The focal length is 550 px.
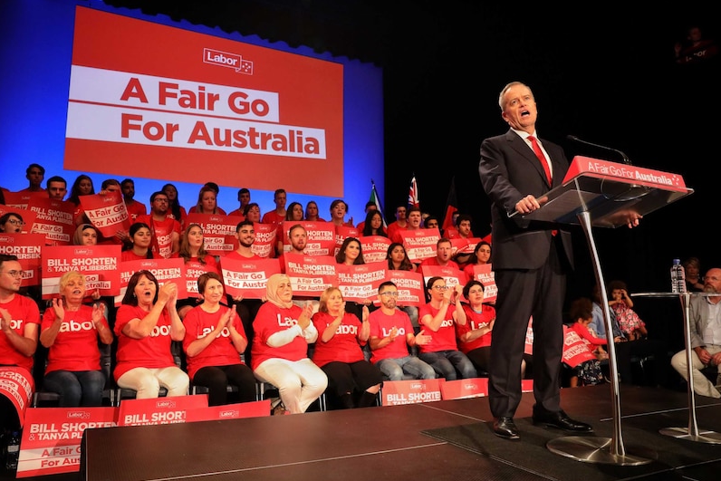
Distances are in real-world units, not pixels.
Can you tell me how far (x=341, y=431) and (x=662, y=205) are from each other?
58.5 inches

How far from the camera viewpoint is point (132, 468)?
68.0 inches

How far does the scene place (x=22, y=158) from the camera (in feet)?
21.3

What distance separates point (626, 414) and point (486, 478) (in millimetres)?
1308

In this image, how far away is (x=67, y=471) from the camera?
2.88 m

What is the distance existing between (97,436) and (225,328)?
1715 millimetres

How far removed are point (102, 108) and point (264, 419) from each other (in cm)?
511

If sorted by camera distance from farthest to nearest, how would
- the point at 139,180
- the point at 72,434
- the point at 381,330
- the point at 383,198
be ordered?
the point at 383,198 → the point at 139,180 → the point at 381,330 → the point at 72,434

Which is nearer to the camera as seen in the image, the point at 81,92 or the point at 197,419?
the point at 197,419

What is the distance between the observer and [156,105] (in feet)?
21.5

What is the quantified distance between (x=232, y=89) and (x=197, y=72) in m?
0.46

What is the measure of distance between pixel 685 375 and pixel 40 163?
7.22 metres

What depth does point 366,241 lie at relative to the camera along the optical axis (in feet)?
17.8

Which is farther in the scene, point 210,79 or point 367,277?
point 210,79

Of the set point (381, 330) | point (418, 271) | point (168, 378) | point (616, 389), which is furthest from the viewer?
point (418, 271)

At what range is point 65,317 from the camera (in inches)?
138

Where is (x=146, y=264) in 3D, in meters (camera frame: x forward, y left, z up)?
(3.95, 1.54, -0.17)

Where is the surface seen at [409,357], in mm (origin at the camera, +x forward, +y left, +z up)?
(4363, -389, -921)

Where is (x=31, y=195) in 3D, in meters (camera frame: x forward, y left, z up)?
(5.29, 3.18, 0.44)

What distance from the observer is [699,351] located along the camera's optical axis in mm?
4767

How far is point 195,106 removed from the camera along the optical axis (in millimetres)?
6750

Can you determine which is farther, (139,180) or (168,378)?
(139,180)

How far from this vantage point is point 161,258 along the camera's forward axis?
4.14m
